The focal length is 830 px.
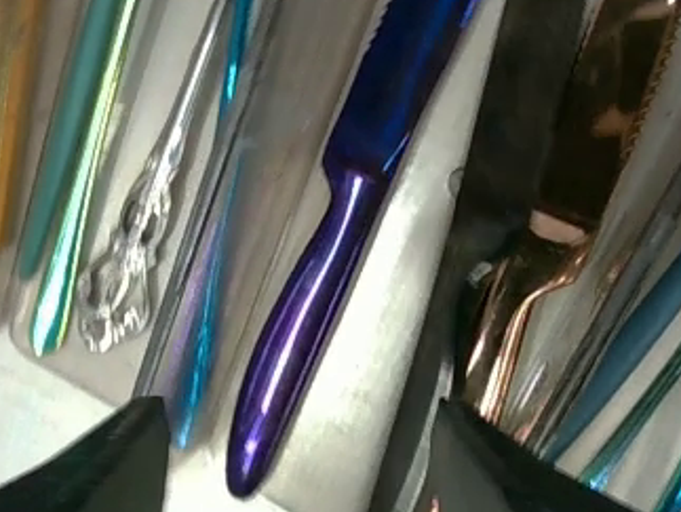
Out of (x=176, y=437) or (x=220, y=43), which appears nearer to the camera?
(x=220, y=43)

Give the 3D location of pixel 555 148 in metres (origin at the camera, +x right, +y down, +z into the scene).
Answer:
(0.050, -0.025, 0.198)

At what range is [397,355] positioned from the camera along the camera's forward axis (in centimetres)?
22.4

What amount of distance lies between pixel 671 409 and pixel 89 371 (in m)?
0.169

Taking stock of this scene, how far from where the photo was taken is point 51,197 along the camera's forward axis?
247mm

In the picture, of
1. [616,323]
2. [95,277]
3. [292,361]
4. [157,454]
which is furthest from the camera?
[95,277]

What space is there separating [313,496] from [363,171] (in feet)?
0.318

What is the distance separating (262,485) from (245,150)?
0.322 ft

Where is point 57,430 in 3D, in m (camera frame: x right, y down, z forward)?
(-0.093, 0.058, 0.266)

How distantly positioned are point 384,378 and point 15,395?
12.8cm

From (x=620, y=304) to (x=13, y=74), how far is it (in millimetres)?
182

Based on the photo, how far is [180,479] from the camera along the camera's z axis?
0.254m

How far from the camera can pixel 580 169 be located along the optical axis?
0.645 feet

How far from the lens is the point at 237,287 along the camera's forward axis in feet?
0.773

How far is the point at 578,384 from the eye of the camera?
208mm

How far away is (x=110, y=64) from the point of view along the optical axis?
0.761 feet

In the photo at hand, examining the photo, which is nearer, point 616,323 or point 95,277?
point 616,323

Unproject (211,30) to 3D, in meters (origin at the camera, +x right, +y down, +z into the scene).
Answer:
(-0.034, -0.060, 0.223)

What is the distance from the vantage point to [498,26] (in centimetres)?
19.9

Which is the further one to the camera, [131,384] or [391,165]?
[131,384]

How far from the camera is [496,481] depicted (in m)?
0.102

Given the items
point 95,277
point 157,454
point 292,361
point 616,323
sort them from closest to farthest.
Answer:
1. point 157,454
2. point 616,323
3. point 292,361
4. point 95,277

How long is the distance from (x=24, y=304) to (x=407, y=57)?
5.67 inches
